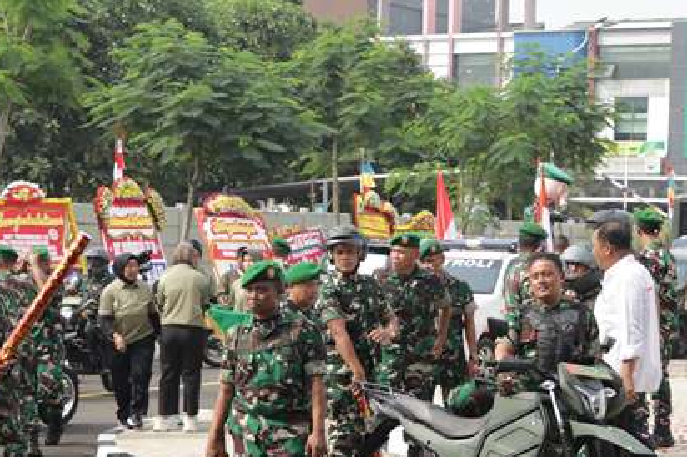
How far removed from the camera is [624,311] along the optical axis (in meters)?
9.39

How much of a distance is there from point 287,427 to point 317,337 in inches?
18.9

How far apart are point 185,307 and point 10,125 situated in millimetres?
35650

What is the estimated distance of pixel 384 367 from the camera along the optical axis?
10294 millimetres

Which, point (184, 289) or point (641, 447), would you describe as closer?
point (641, 447)

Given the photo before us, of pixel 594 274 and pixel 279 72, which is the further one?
pixel 279 72

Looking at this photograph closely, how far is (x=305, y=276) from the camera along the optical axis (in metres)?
8.25

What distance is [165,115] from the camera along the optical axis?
29.8 meters

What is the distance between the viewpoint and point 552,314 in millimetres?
8839

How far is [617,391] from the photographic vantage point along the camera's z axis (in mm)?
8455

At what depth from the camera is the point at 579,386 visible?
8.24 m

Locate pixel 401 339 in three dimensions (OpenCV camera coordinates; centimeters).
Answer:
(38, 73, 1034)

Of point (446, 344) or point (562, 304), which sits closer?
point (562, 304)

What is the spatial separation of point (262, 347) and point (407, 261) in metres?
2.82

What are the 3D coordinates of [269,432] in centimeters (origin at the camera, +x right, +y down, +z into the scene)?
(-37, 101, 774)

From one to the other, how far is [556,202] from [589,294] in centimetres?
1012

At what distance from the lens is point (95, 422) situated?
1573 centimetres

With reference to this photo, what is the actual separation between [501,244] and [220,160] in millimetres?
10621

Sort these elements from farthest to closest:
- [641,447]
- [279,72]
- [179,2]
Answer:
[179,2]
[279,72]
[641,447]

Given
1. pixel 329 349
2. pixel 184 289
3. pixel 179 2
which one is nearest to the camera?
pixel 329 349

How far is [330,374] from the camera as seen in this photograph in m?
9.93

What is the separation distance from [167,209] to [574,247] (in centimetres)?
3035

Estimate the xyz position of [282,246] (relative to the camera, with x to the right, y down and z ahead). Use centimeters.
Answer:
(-69, 20, 1779)
